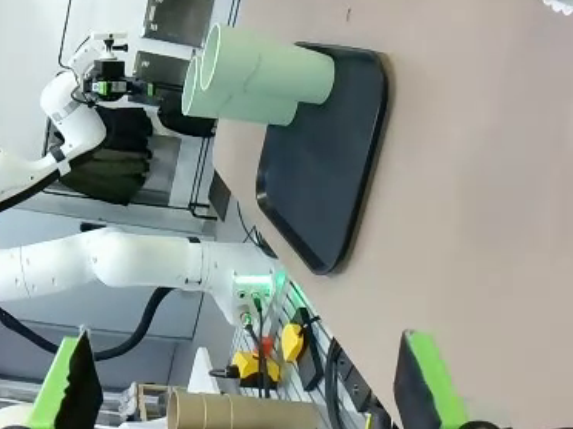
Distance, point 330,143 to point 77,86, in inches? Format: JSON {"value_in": 26.1}
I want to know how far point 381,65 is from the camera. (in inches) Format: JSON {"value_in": 22.6}
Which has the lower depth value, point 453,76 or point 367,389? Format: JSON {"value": "point 453,76"}
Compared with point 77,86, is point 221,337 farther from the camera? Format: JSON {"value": true}
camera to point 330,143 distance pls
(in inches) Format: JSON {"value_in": 27.1}
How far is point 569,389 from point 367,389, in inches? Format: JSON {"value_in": 18.9}
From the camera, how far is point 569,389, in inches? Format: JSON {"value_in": 12.3}
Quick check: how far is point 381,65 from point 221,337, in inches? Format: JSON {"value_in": 147.9}
